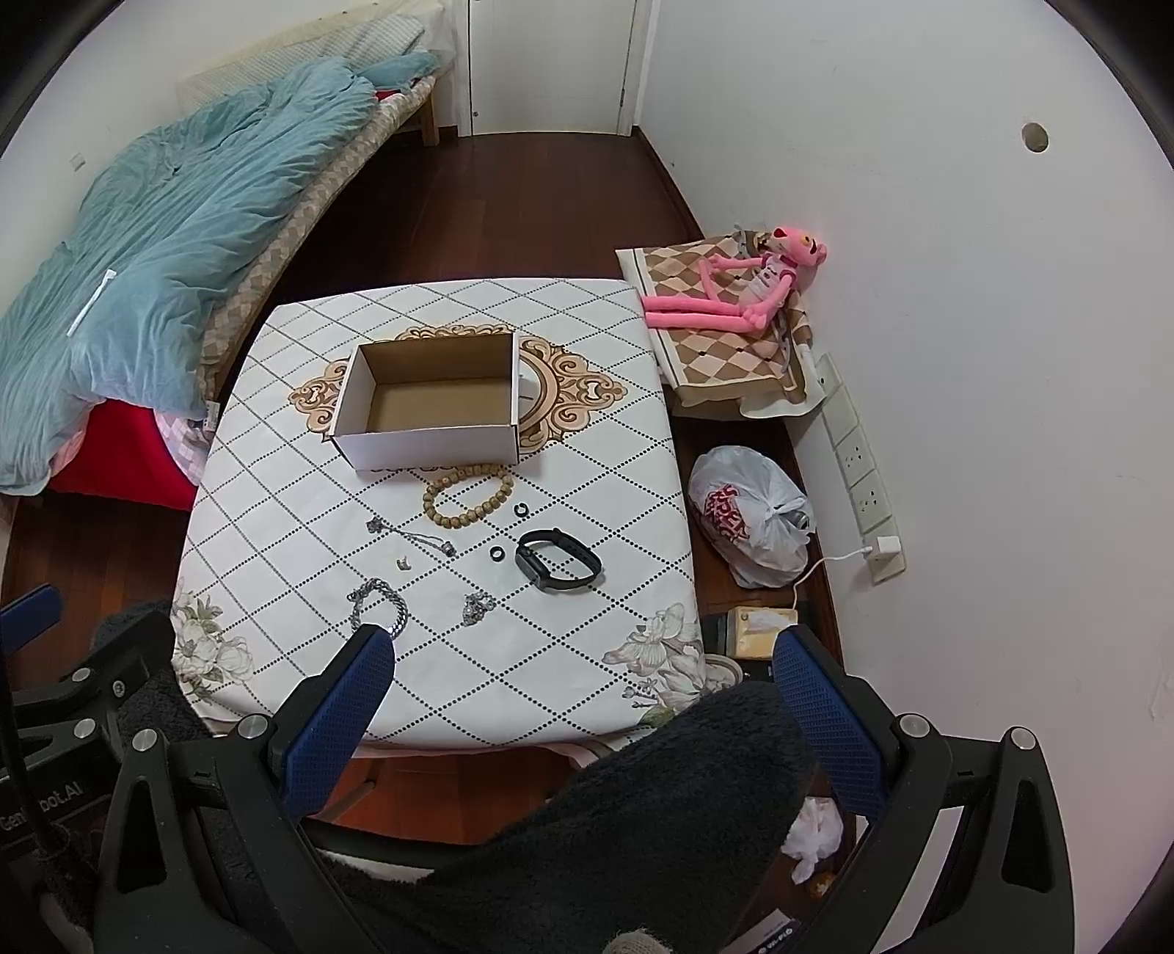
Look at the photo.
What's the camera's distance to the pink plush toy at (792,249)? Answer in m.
I'd estimate 0.726 m.

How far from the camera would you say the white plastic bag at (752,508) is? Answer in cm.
I'd say 75.5 cm.

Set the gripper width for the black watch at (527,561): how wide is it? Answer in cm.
Around 7.0 cm, I'd say.

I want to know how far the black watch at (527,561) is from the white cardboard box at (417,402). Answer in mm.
Approximately 230 mm.

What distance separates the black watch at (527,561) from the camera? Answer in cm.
40.0 cm.

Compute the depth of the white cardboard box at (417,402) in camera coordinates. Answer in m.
I'd say 0.482 m.

